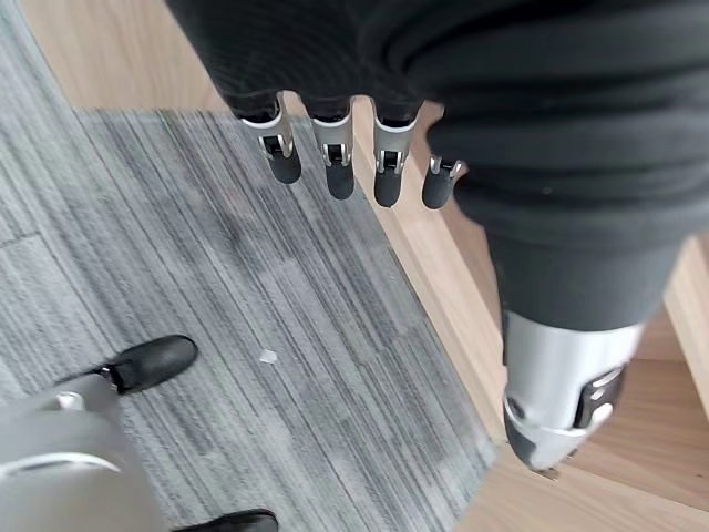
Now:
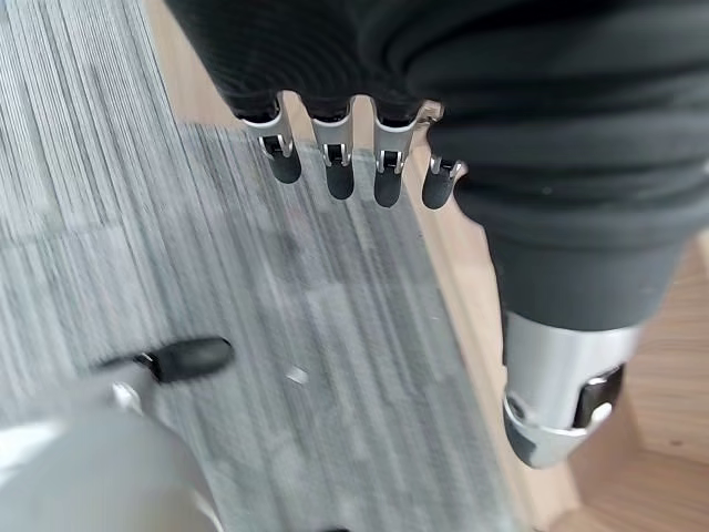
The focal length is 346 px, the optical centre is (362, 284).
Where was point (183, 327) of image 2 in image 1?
[135, 331]
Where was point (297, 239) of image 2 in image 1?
[239, 221]
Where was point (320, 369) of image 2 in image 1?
[289, 346]
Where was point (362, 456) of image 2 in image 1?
[345, 415]
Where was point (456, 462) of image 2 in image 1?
[431, 402]
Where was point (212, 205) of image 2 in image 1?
[137, 198]
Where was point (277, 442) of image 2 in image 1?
[260, 422]
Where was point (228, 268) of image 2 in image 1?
[171, 262]
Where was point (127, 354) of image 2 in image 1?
[81, 369]
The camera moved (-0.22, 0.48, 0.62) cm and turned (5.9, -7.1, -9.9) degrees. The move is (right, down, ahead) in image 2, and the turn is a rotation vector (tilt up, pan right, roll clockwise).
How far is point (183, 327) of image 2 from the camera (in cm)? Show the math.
Same point in image 1: (135, 331)
Lens distortion: small
Corrected for the turn = (135, 331) rotated by (-5.9, 7.1, 9.9) degrees = (182, 329)
Parallax in y = 329 - 327 = 2 px, too small to triangulate
Depth by eye ≈ 54.5 cm
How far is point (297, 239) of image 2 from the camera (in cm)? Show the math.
Same point in image 1: (239, 221)
Lens distortion: small
Corrected for the turn = (239, 221) rotated by (-5.9, 7.1, 9.9) degrees = (296, 243)
Parallax in y = 243 - 239 = 4 px, too small to triangulate
Depth by eye ≈ 62.6 cm
